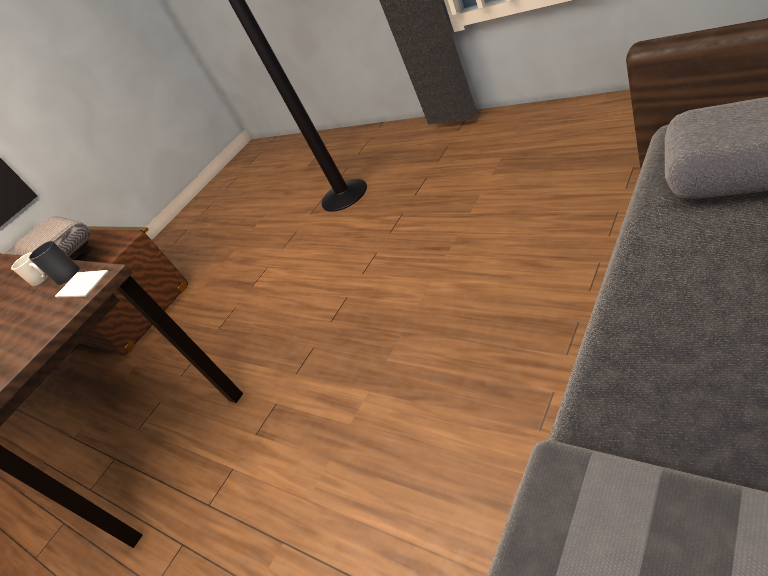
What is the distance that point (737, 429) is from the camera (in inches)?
39.78

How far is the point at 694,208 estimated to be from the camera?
142.9 centimetres

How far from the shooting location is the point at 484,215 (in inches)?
96.04

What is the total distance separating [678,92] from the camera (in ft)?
5.52

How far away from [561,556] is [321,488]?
3.315ft

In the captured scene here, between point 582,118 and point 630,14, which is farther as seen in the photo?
point 582,118

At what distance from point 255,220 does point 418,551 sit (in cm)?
228.9

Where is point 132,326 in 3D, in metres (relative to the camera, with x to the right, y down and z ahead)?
(-1.284, 0.196, 2.828)

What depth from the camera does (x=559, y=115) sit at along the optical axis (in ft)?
9.09

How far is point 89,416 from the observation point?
2570 millimetres

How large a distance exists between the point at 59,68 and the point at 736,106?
3.39 metres

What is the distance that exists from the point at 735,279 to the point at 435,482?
95.0cm

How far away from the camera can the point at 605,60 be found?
263.3 centimetres

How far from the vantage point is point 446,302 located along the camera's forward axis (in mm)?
2147

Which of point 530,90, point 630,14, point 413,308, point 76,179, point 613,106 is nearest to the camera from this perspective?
point 413,308

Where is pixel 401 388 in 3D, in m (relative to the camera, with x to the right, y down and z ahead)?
(0.061, 0.351, 1.933)

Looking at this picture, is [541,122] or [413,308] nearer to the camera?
[413,308]

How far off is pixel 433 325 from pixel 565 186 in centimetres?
86.1

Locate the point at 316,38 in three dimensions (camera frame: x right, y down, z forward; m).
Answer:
(-0.404, -1.495, 3.320)

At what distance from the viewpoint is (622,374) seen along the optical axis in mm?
1180

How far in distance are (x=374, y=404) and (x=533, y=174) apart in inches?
51.06

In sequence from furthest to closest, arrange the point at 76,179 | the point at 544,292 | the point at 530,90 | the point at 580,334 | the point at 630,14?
the point at 76,179, the point at 530,90, the point at 630,14, the point at 544,292, the point at 580,334

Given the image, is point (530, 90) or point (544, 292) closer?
point (544, 292)
